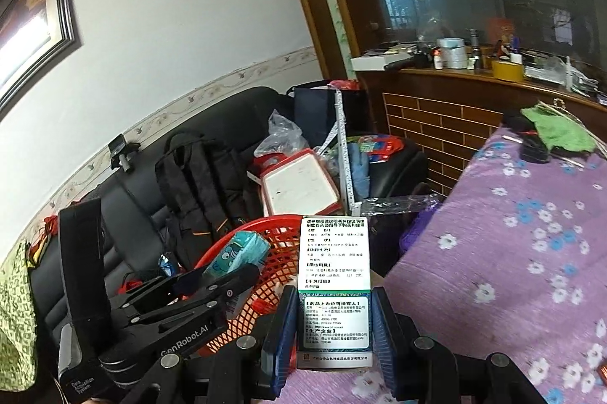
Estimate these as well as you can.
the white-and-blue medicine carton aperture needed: 0.033 metres
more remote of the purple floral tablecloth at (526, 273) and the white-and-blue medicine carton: the purple floral tablecloth
